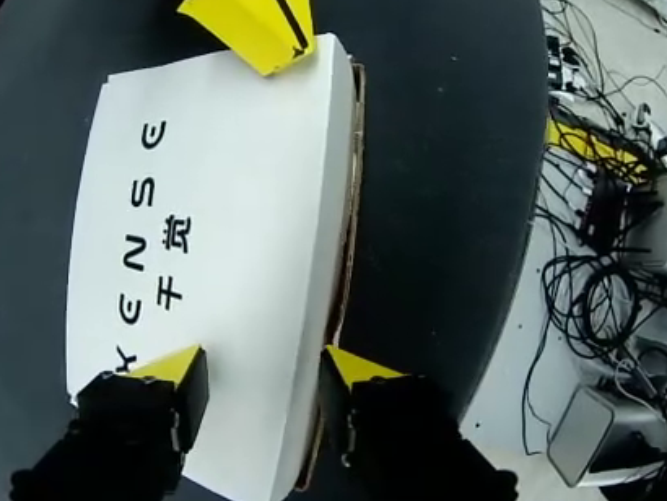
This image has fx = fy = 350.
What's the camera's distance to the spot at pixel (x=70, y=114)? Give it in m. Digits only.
0.19
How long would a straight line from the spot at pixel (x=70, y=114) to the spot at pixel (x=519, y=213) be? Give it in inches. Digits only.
12
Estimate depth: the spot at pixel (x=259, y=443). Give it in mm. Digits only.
118
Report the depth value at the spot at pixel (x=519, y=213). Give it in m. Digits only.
0.16
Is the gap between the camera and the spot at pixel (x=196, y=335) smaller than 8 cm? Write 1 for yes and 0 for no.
0
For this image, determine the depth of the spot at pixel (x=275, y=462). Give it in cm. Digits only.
12
